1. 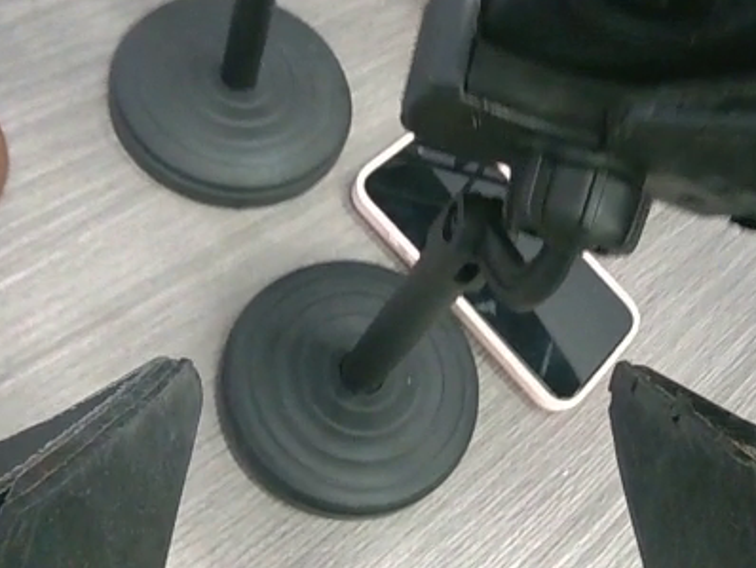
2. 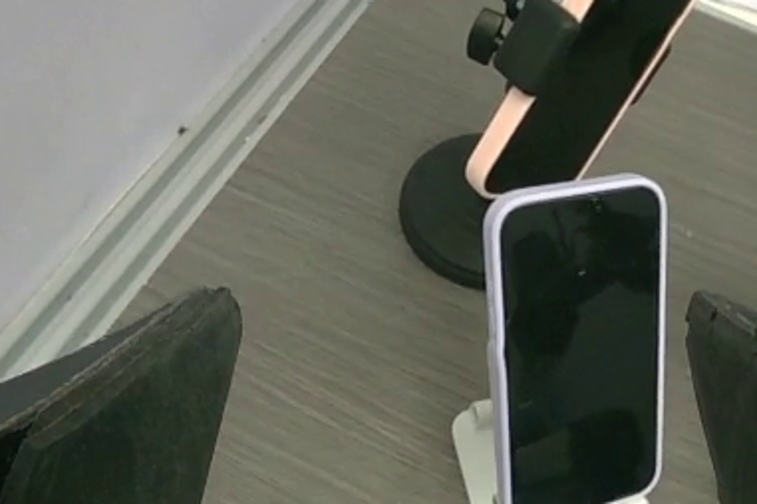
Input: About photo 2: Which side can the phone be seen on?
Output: right
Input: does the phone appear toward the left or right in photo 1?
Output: right
